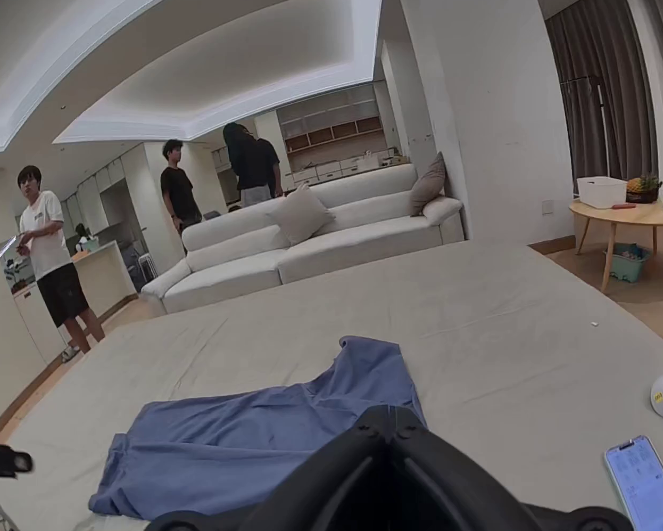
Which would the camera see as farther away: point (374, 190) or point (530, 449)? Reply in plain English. Point (374, 190), it's more distant.
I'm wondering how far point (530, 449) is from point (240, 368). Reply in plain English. Around 0.64 metres, point to point.
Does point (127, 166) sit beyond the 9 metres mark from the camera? No.
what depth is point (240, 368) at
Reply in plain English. The depth is 0.71 metres.
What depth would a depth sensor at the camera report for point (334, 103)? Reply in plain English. Around 5.27 metres.
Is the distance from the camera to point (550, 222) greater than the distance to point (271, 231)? No.
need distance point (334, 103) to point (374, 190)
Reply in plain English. 3.69 metres or so.
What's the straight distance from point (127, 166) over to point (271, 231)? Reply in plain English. The distance is about 4.03 metres.
